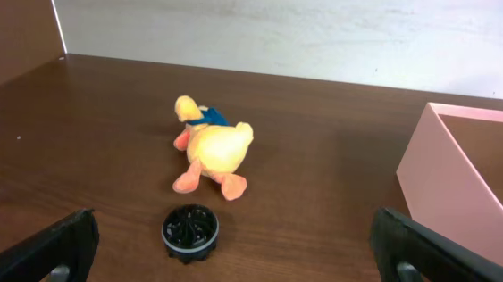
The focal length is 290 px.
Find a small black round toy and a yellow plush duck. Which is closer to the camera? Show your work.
Small black round toy: pixel (190, 228), depth ≈ 25.9 cm
Yellow plush duck: pixel (213, 142), depth ≈ 32.3 cm
Depths: 25.9 < 32.3
Closer to the camera: small black round toy
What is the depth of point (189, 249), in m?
0.246
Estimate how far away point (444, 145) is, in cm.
25.7
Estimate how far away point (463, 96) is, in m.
0.553
